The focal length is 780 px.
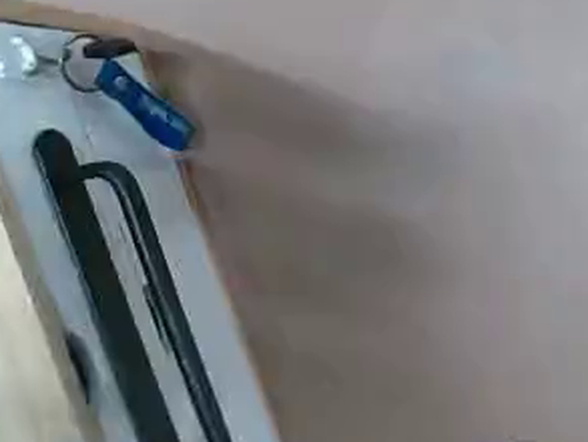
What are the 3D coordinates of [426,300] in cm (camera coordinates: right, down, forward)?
(8.6, 5.1, 49.7)

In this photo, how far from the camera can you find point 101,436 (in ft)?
1.113

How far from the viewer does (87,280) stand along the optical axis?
1.185 feet

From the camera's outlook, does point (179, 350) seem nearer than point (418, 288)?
Yes

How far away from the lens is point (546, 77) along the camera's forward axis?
0.457m

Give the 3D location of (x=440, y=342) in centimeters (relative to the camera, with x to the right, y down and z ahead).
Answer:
(9.6, 7.9, 49.9)

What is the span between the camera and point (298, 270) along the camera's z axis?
0.515m

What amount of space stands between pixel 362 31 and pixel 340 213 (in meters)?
0.116

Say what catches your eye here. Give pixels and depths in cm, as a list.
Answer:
- black handle [121,310]: 37.6 cm
- hook [25,57]: 36.5 cm
- key [137,107]: 43.4 cm

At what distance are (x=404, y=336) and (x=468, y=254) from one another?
0.069m

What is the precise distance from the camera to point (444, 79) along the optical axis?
47.2cm

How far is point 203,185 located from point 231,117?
1.95 inches

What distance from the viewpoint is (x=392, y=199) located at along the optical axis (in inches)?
19.37

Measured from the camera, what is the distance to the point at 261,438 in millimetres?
504

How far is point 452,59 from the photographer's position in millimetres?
469

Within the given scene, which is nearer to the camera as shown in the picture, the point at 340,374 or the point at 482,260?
the point at 482,260

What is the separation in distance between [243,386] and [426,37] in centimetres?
24.8

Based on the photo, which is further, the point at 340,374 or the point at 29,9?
the point at 340,374
